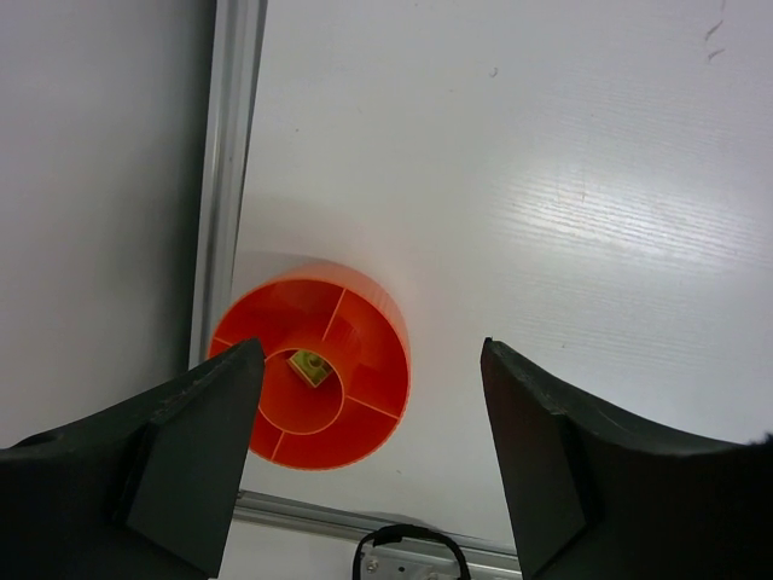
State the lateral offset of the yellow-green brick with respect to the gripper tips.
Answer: 55 mm left
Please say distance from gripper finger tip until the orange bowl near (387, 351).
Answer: 252 mm
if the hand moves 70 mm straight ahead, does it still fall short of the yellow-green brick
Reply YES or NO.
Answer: YES
